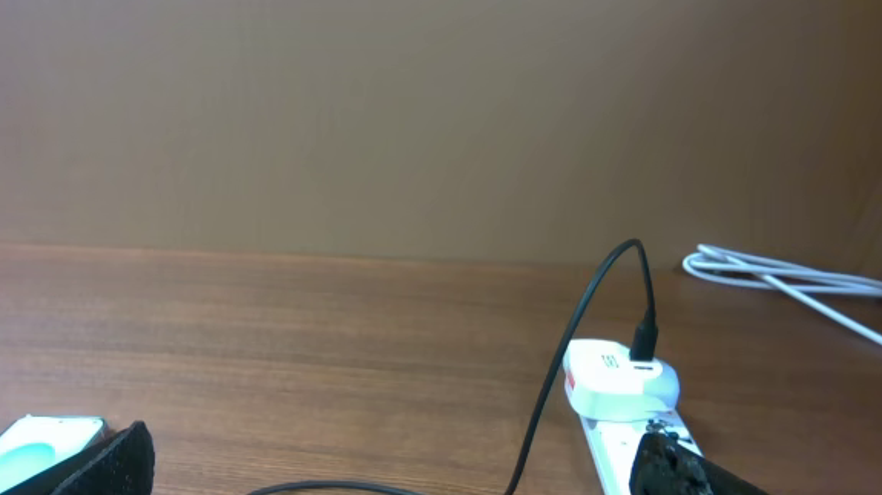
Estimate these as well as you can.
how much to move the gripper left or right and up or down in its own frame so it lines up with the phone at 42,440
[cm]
Left: 24.2 cm / down: 17.3 cm.
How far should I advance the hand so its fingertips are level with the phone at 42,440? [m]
0.186 m.
